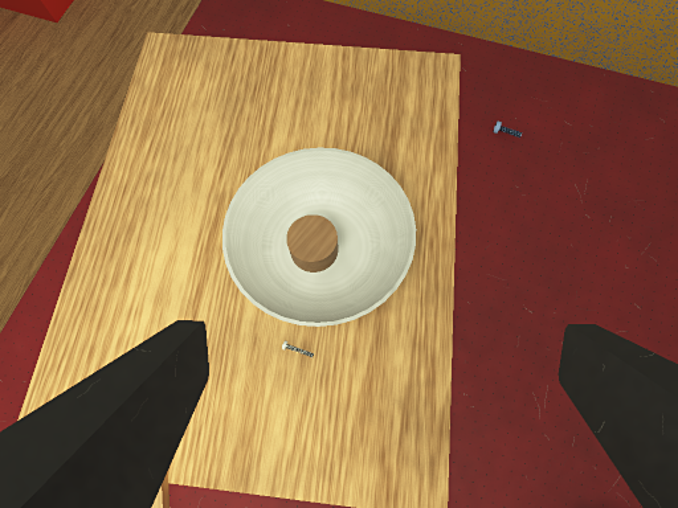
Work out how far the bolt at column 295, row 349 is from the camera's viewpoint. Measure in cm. That's 38 centimetres.
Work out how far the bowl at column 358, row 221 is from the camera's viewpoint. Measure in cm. That's 42 centimetres.
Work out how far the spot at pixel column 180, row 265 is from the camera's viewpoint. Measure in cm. That's 42 centimetres.
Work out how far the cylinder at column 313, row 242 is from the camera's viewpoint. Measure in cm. That's 39 centimetres.
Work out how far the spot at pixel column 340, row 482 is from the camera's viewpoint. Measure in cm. That's 35 centimetres.
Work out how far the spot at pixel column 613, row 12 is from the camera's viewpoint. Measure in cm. That's 66 centimetres.
